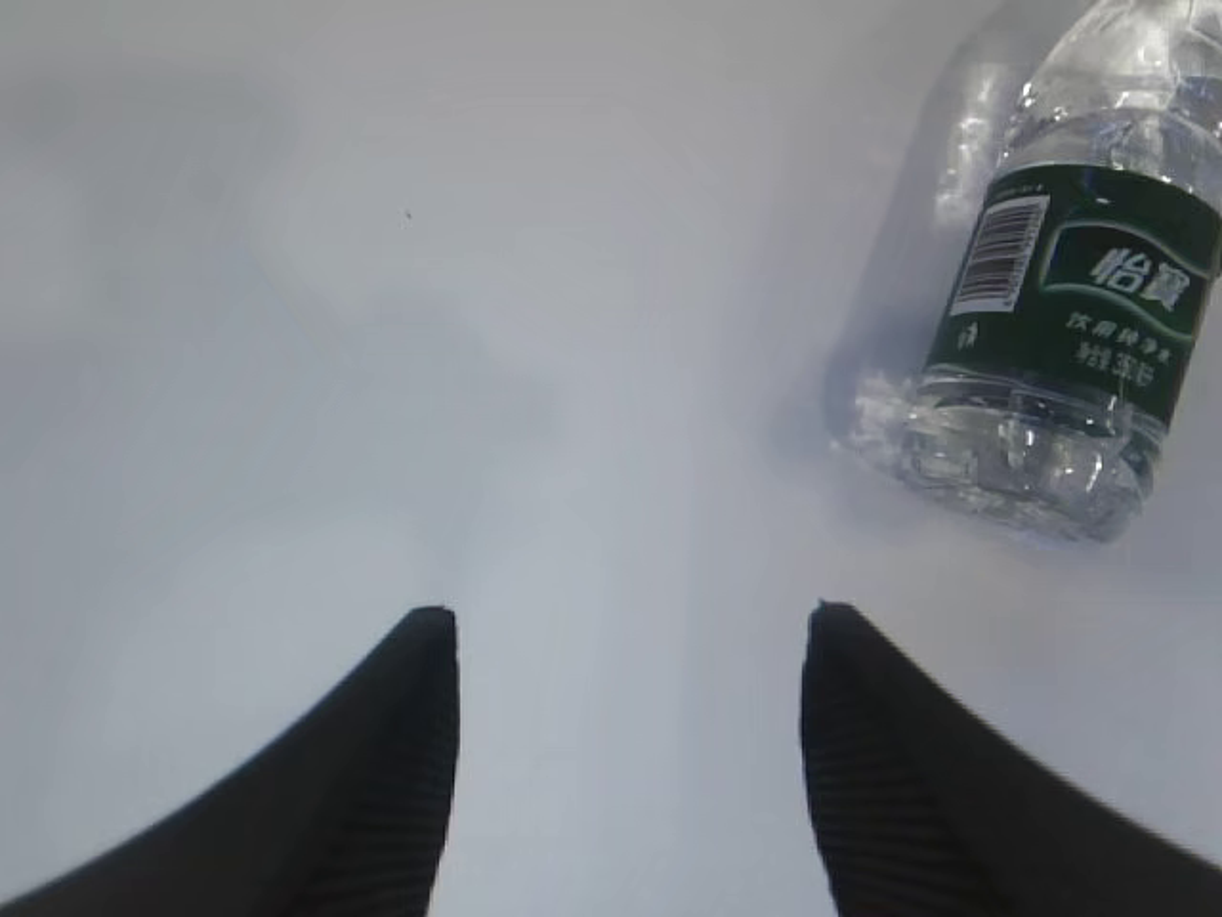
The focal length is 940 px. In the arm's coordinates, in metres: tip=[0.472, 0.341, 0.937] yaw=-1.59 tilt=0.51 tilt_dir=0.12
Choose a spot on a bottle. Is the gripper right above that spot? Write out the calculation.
Bottle: pixel (1045, 396)
Spot straight below the gripper: (661, 610)
Offset right in the picture ≈ 0.091 m
Offset up in the picture ≈ 0.055 m
Picture right, in the arm's axes = (cos(yaw), sin(yaw)) = (cos(-1.59), sin(-1.59)) = (-0.019, -1.000)
Picture up, in the arm's axes = (-sin(yaw), cos(yaw)) = (1.000, -0.019)
Move = offset right · picture right + offset up · picture up = 0.091 · (-0.019, -1.000) + 0.055 · (1.000, -0.019) = (0.053, -0.092) m
New position = tip + move = (0.472, 0.341) + (0.053, -0.092) = (0.525, 0.249) m
Distance to move = √(0.053² + (-0.092)²) = 0.106 m
Lined up (within 0.02 m)? 0.106 ≥ 0.02, so no
